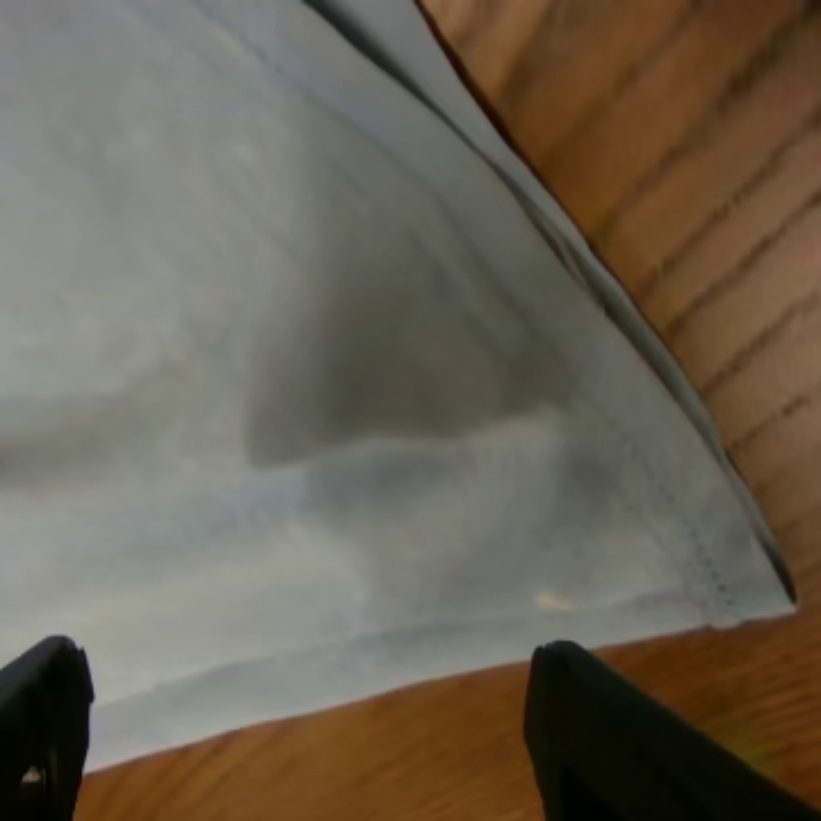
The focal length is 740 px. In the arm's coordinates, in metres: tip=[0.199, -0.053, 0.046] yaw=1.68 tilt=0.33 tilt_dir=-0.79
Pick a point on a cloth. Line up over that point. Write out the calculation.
Cloth: at (122, 261)
Going straight down, the gripper lands at: (386, 418)
Error right in the picture ≈ -0.052 m
Error up in the picture ≈ 0.025 m
Picture right, in the arm's axes = (cos(yaw), sin(yaw)) = (cos(1.68), sin(1.68)) = (-0.109, 0.994)
Picture up, in the arm's axes = (-sin(yaw), cos(yaw)) = (-0.994, -0.109)
Move = error right * picture right + error up * picture up = -0.052 * (-0.109, 0.994) + 0.025 * (-0.994, -0.109) = (-0.019, -0.054) m
Goal = tip + move = (0.199, -0.053) + (-0.019, -0.054) = (0.180, -0.107) m
Distance to move = sqrt((-0.019)^2 + (-0.054)^2) = 0.057 m
Already lined up (within 0.02 m)? 0.057 >= 0.02, so no
